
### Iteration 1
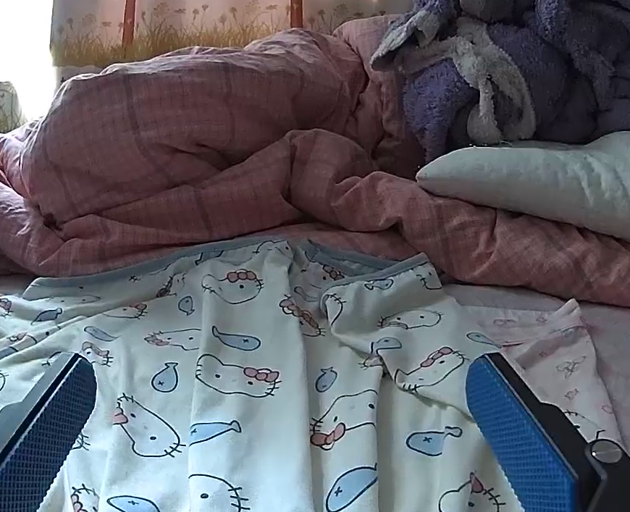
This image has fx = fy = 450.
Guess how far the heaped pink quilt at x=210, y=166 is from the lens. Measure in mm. 472 millimeters

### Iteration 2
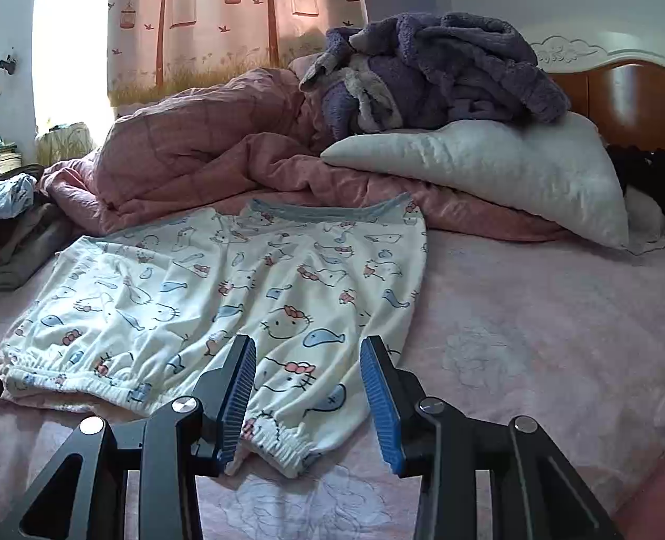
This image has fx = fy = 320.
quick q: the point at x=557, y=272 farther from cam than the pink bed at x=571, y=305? yes
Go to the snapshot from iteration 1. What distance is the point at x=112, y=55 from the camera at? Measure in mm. 1200 millimeters

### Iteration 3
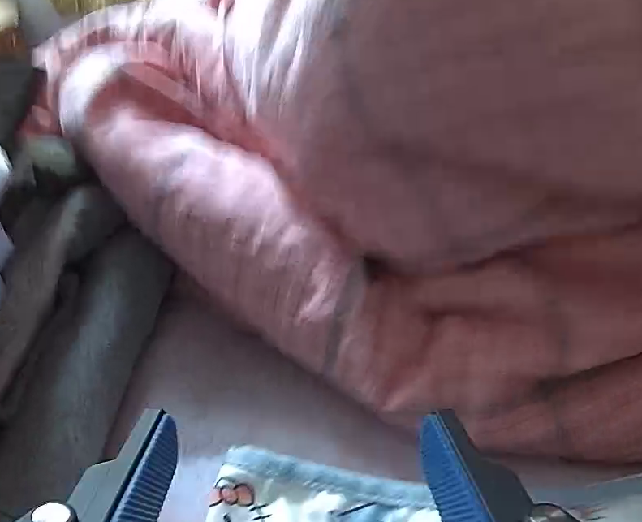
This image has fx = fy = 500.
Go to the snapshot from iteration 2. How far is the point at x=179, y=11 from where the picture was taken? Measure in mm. 978 millimeters
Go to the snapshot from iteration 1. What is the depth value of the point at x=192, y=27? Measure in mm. 1181 millimeters
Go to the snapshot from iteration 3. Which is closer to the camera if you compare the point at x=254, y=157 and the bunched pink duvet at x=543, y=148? the bunched pink duvet at x=543, y=148
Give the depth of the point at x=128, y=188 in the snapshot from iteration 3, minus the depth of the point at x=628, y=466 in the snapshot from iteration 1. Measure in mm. 210 millimeters
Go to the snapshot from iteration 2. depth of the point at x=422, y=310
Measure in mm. 267 millimeters
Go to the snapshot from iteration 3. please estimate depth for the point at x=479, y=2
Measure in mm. 142 millimeters
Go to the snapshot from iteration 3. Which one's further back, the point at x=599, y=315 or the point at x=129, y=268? the point at x=129, y=268
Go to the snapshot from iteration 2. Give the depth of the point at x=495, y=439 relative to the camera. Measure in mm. 68 millimeters
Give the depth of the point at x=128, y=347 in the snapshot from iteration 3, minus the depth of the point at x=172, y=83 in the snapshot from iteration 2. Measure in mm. -861 millimeters
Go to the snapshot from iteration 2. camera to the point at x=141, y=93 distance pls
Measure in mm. 1121 millimeters
